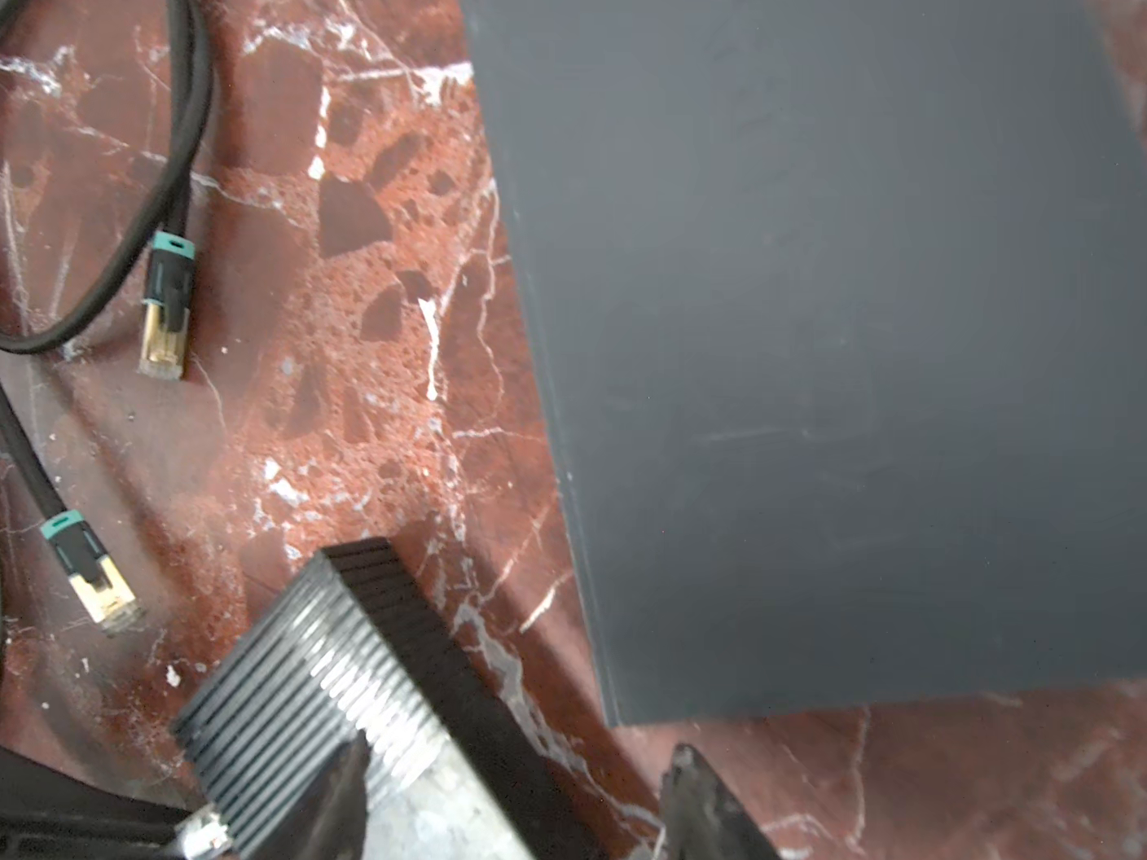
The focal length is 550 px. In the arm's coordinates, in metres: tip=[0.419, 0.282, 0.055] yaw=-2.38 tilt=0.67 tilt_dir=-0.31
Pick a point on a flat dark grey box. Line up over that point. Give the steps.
Flat dark grey box: pixel (888, 341)
Where the gripper would land: (567, 693)
Offset right in the image ~ 0.065 m
Offset up in the image ~ 0.068 m
Image right, in the arm's axes = (cos(yaw), sin(yaw)) = (cos(-2.38), sin(-2.38)) = (-0.724, -0.690)
Image up, in the arm's axes = (-sin(yaw), cos(yaw)) = (0.690, -0.724)
Move = offset right * image right + offset up * image up = 0.065 * (-0.724, -0.690) + 0.068 * (0.690, -0.724) = (0.000, -0.094) m
Goal = tip + move = (0.419, 0.282) + (0.000, -0.094) = (0.419, 0.188) m
Length of the move = sqrt(0.000**2 + (-0.094)**2) = 0.094 m
Lined up before moving (within 0.02 m)? 0.094 >= 0.02, so no
